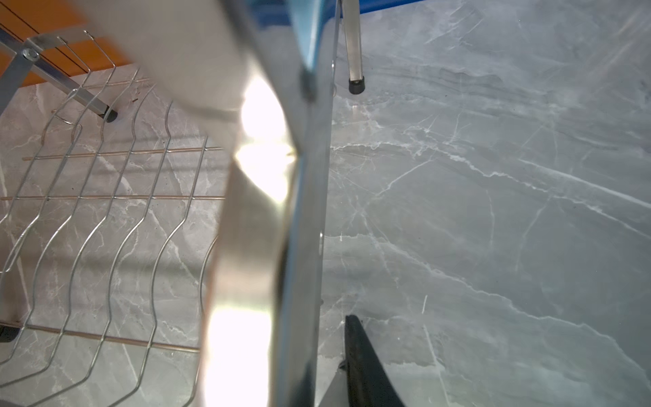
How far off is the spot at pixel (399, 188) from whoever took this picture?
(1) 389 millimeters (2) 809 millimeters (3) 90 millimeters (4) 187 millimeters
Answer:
4
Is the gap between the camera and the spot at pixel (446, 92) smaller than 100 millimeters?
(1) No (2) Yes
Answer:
1
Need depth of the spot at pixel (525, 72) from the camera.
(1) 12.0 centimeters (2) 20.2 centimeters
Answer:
2
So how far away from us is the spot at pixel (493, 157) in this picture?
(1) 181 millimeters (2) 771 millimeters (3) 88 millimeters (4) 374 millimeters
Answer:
1
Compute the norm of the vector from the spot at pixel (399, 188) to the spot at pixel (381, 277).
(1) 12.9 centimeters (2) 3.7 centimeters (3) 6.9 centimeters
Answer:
3
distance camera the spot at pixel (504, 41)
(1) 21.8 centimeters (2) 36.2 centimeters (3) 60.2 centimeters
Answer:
1
